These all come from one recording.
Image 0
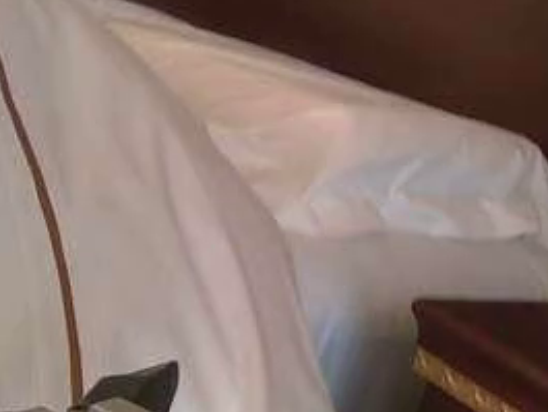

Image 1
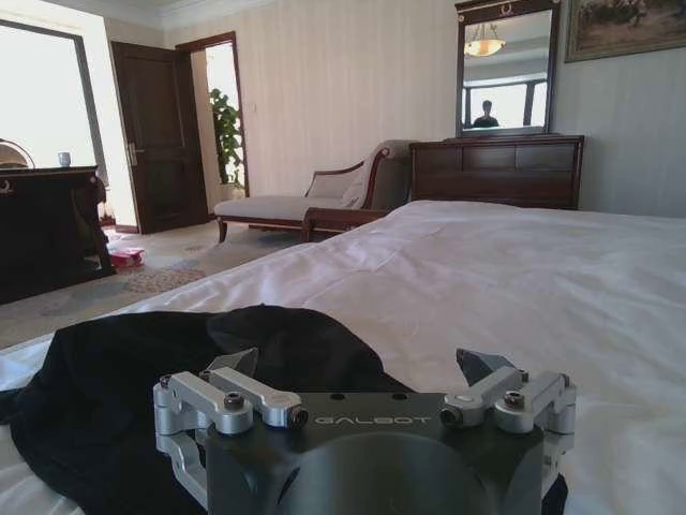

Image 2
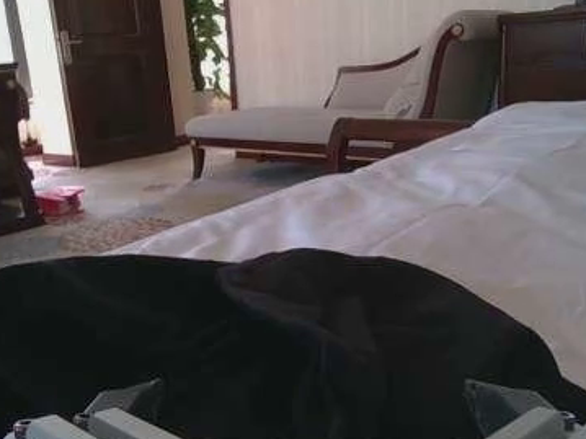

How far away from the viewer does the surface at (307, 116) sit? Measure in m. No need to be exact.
3.8
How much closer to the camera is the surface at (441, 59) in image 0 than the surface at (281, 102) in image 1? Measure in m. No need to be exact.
3.0
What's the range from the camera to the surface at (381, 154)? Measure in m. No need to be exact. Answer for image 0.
0.8
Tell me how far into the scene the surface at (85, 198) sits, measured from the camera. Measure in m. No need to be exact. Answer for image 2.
3.8
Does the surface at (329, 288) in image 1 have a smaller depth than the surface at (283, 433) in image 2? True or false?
false
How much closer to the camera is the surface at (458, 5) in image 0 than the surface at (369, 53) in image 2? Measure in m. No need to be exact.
2.8
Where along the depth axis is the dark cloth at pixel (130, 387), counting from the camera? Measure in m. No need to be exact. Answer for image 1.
0.4
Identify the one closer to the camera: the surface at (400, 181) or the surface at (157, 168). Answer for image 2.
surface at (400, 181)
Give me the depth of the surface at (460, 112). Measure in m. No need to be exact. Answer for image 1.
3.4
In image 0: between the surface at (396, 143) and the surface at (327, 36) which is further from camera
surface at (327, 36)
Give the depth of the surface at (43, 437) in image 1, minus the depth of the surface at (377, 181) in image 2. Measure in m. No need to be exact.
-0.6
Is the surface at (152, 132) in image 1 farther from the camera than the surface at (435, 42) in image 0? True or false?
true
